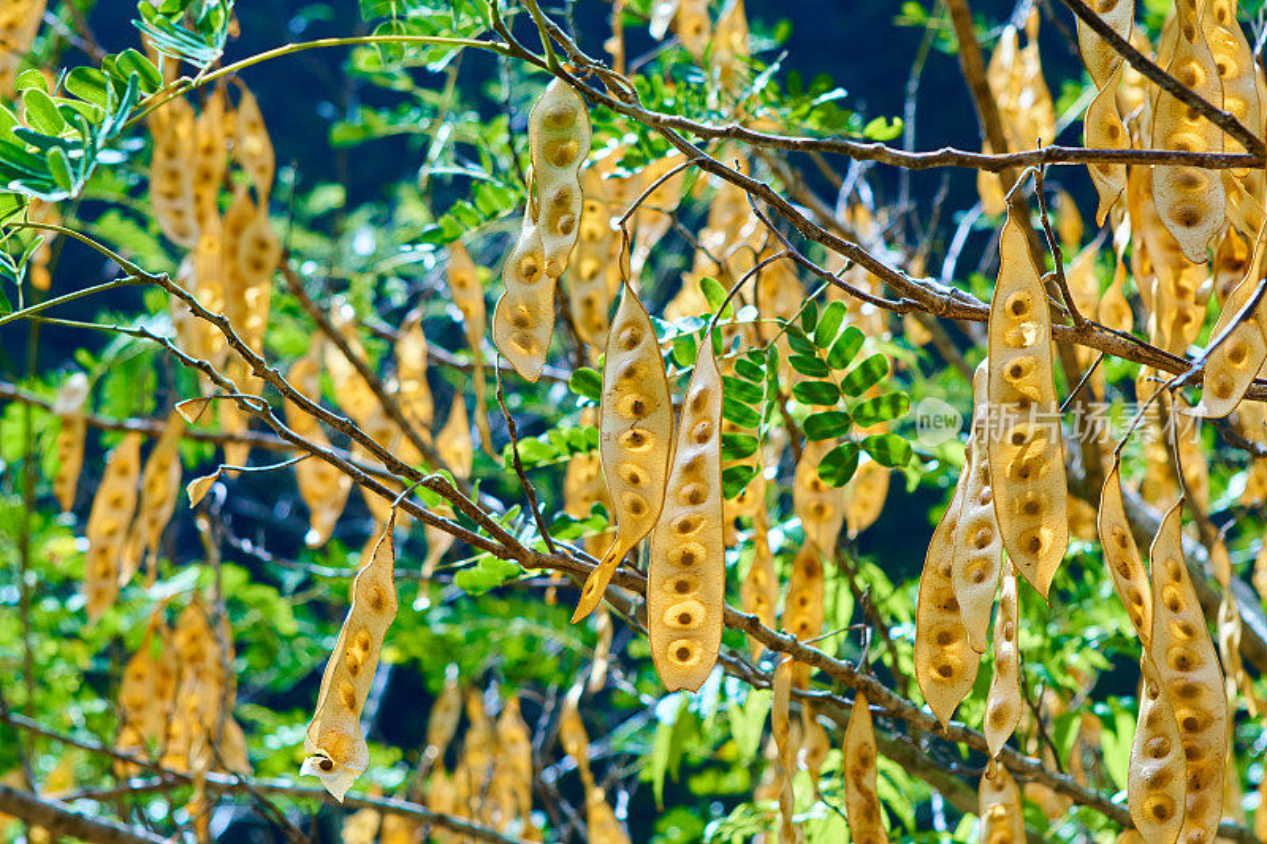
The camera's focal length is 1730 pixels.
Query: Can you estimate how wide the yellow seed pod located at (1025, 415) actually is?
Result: 0.025 m
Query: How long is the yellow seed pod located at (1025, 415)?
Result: 0.145 m
